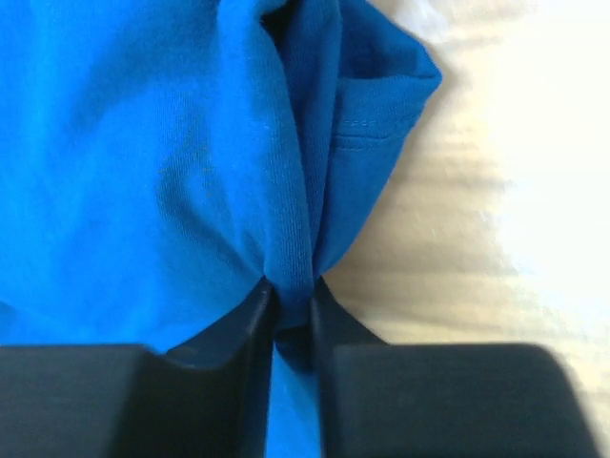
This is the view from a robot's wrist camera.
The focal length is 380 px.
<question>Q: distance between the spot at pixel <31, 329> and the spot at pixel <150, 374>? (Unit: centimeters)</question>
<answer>23.8 centimeters or so.</answer>
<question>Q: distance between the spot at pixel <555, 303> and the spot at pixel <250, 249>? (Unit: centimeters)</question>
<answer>10.4 centimeters or so.</answer>
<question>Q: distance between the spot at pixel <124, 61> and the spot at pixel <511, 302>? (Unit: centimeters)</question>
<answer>15.4 centimeters or so.</answer>
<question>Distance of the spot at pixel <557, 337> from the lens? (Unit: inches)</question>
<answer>Close to 4.9 inches.</answer>
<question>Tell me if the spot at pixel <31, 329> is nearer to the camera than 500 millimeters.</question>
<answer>Yep</answer>
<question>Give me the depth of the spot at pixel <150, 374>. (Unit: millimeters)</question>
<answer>The spot at pixel <150, 374> sits about 37 millimeters away.</answer>
